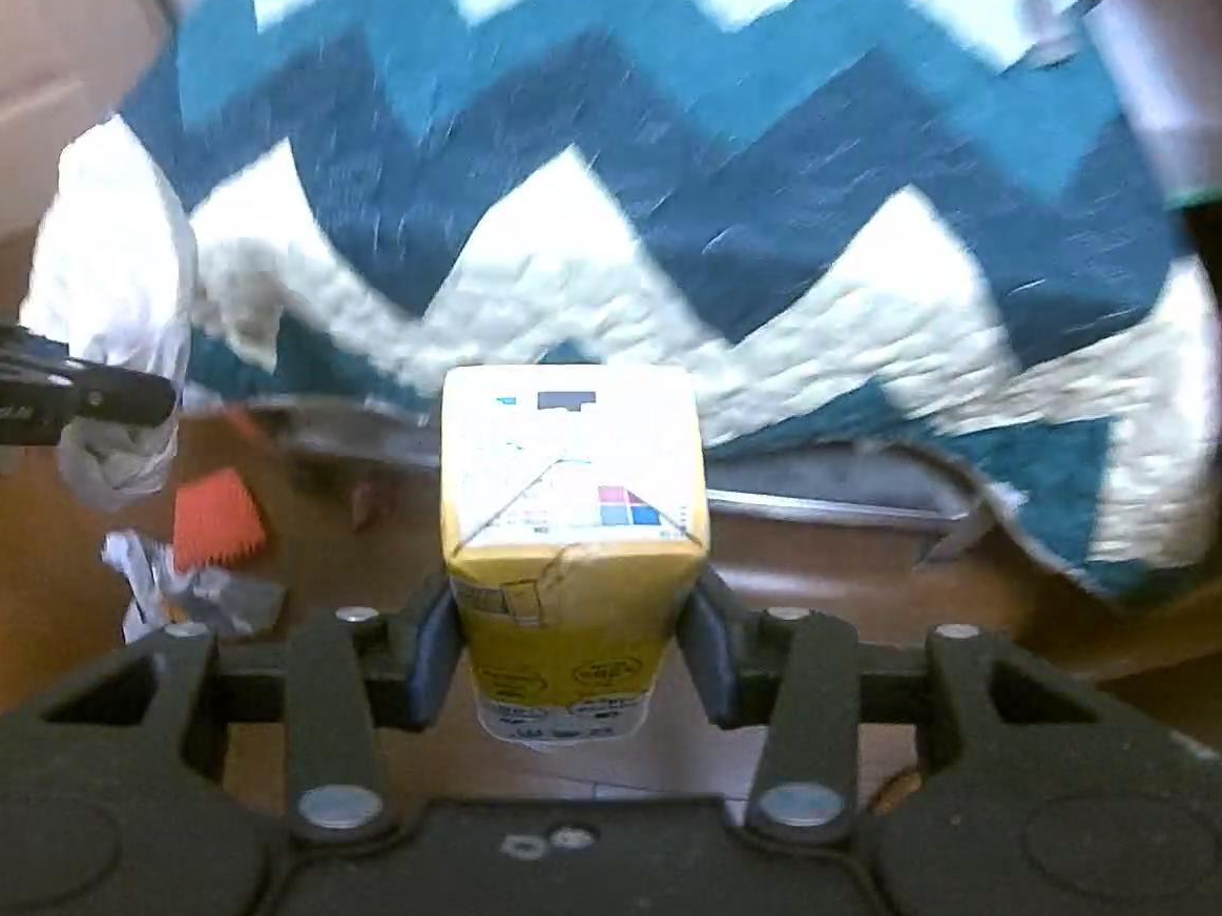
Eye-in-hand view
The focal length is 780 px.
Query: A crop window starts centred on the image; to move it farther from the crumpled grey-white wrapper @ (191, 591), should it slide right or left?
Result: Right.
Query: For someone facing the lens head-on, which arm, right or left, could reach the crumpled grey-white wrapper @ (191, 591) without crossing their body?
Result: Right.
